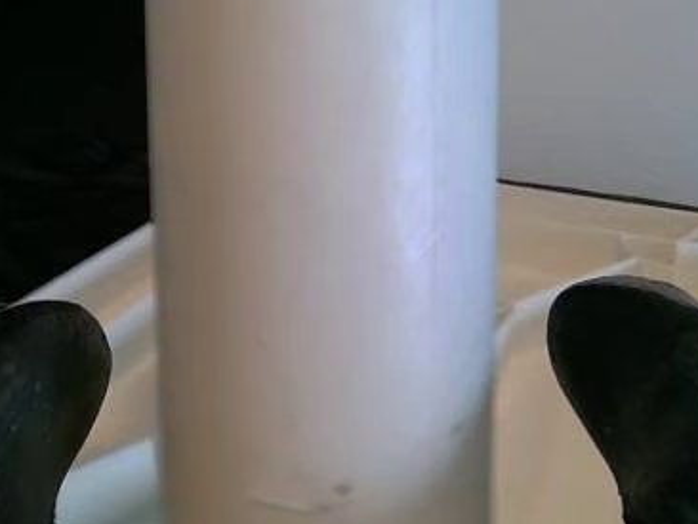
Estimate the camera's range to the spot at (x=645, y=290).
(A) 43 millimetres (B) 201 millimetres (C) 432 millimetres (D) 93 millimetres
D
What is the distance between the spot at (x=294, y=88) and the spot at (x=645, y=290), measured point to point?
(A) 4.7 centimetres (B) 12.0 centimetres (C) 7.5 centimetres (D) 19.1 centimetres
A
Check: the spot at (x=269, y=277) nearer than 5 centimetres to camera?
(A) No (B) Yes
A
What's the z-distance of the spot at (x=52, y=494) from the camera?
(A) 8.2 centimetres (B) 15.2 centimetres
A
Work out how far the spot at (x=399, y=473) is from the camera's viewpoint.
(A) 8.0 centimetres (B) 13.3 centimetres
A
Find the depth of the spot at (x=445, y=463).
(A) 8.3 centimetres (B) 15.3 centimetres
A
